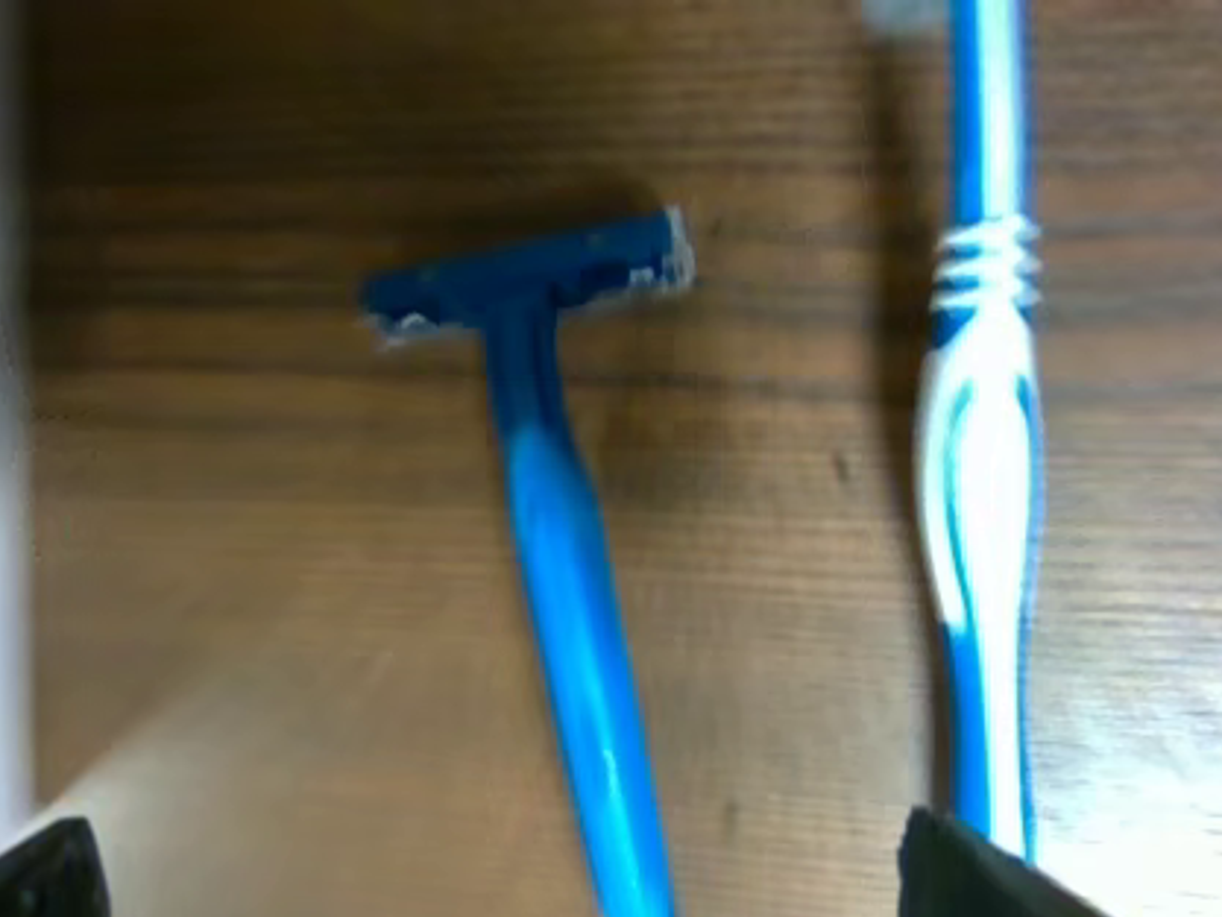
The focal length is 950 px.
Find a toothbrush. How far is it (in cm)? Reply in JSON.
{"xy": [977, 414], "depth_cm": 11.1}
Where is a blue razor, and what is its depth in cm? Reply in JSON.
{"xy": [502, 291], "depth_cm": 12.3}
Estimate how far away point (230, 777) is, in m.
0.17
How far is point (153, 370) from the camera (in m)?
0.15
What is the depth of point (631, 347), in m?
0.13
